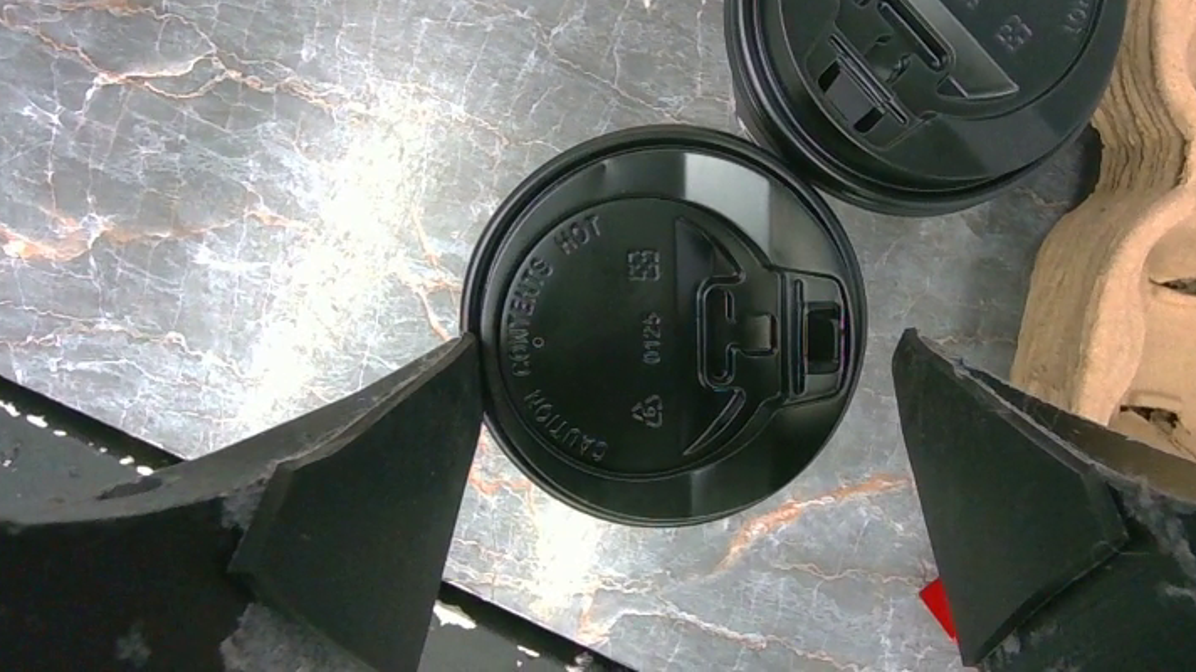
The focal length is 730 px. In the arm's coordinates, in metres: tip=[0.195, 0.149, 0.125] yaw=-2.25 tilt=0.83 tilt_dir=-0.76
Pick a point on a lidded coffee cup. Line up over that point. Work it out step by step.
Lidded coffee cup: pixel (612, 269)
Going straight down, the gripper lands at: (689, 352)
Gap right in the picture: about -0.015 m
Gap up in the picture: about 0.017 m
Picture right, in the arm's axes = (cos(yaw), sin(yaw)) = (cos(-2.25), sin(-2.25)) = (-0.628, -0.778)
Picture up, in the arm's axes = (-sin(yaw), cos(yaw)) = (0.778, -0.628)
Move = gap right * picture right + gap up * picture up = -0.015 * (-0.628, -0.778) + 0.017 * (0.778, -0.628) = (0.023, 0.001) m
New position = tip + move = (0.195, 0.149) + (0.023, 0.001) = (0.218, 0.150) m
Length of the move = sqrt(0.023^2 + 0.001^2) = 0.023 m
Lined up already (within 0.02 m)? 0.023 >= 0.02, so no
